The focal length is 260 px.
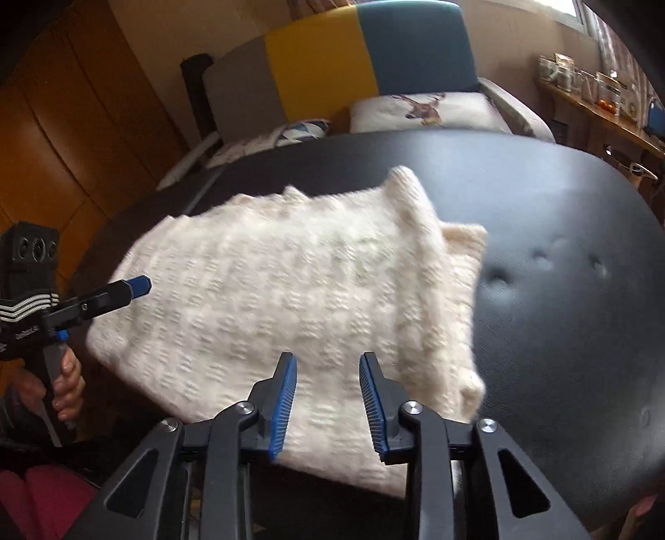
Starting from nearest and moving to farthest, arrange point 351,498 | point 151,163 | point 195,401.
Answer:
point 351,498 → point 195,401 → point 151,163

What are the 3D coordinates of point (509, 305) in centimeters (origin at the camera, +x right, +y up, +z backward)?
(13.2, -1.0, -15.1)

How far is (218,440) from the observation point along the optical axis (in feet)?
0.198

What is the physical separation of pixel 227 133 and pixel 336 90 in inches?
22.62

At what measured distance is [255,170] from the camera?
42.3 cm

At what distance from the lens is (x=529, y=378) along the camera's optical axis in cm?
11.9

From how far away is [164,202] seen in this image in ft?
1.775

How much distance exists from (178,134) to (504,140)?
185.6 centimetres

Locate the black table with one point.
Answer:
[561,291]

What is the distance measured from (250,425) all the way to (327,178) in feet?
1.038

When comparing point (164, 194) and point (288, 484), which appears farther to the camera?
point (164, 194)

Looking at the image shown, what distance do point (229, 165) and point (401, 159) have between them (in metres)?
0.404

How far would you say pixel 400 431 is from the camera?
0.231 ft

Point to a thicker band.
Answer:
(432, 266)

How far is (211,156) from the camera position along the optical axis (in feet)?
3.266

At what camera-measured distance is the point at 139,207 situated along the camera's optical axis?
0.667 metres

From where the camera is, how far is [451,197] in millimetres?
233

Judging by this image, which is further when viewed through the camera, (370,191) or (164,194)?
(164,194)

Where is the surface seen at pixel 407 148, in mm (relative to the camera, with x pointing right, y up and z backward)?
(117, 207, -318)
